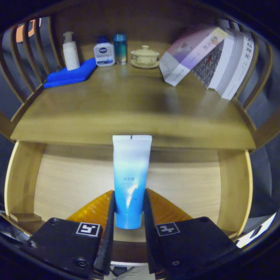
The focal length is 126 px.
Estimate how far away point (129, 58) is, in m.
0.320
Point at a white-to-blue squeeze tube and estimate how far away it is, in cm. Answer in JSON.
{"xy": [130, 179], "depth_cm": 11.6}
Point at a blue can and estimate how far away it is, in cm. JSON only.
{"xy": [120, 48], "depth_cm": 27.0}
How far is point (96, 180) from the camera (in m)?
0.256
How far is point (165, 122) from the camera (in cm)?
19.2
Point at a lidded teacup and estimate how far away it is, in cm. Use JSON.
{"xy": [145, 56], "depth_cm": 25.5}
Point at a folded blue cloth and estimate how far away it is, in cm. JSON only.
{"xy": [70, 75], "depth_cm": 25.8}
